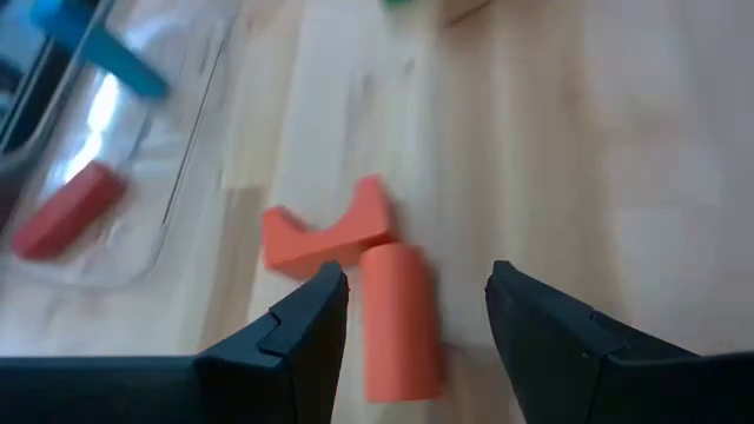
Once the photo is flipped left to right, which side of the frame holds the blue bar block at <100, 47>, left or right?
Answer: Right.
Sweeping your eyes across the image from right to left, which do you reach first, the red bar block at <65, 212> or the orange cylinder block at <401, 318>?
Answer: The orange cylinder block.
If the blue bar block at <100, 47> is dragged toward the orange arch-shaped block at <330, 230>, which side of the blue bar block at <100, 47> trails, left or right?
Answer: Left.
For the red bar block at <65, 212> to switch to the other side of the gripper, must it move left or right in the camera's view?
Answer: Right.
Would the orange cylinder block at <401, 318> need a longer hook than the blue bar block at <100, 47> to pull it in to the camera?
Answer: No.
